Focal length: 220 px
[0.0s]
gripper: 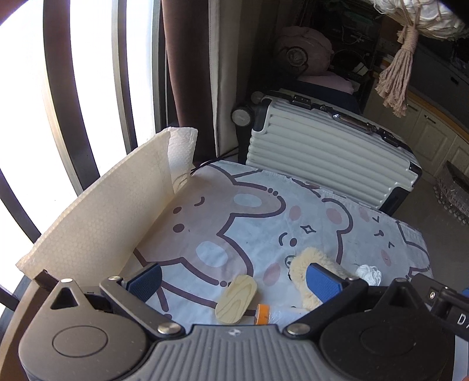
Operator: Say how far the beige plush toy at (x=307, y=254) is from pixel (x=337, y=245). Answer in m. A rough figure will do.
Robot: The distance is about 0.09 m.
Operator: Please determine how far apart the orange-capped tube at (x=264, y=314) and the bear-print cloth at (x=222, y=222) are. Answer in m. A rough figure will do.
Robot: Around 0.22 m, point to point.
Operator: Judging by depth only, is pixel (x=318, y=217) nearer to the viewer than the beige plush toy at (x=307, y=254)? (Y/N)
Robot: N
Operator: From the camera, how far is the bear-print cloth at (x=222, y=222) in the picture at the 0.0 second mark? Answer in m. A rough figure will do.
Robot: Around 0.47 m.
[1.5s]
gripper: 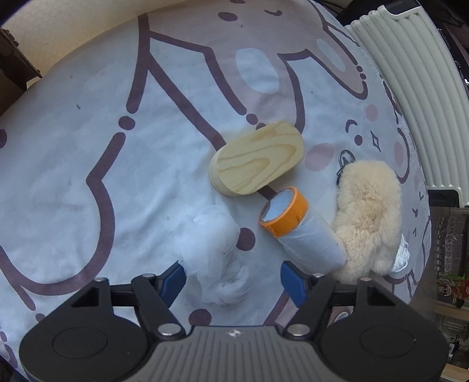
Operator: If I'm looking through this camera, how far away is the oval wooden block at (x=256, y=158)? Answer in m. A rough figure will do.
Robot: The depth is 0.18 m.
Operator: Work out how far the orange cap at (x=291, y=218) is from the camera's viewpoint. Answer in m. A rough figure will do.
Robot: Close to 0.17 m.
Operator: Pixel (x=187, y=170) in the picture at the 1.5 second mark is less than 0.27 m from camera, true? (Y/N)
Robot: Y
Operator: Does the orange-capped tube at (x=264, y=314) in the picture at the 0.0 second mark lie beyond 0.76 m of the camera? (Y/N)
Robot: N
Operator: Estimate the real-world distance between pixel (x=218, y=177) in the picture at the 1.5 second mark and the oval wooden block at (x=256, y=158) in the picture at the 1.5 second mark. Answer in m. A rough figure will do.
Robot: My estimate is 0.04 m.
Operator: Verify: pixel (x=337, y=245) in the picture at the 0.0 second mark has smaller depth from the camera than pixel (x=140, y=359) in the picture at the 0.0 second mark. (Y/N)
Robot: N
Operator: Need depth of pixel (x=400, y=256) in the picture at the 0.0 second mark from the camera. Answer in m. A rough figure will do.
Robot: Roughly 0.44 m.
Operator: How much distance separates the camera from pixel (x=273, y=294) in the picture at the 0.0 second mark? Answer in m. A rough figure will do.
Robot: The camera is 0.37 m from pixel (x=273, y=294) in the picture at the 0.0 second mark.
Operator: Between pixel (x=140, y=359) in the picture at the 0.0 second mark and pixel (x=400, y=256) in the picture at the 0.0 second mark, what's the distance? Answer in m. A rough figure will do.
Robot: My estimate is 0.59 m.
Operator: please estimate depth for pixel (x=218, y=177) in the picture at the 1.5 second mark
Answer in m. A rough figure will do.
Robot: Approximately 0.17 m.
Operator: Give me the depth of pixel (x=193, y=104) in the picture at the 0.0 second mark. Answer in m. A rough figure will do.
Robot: About 0.52 m.
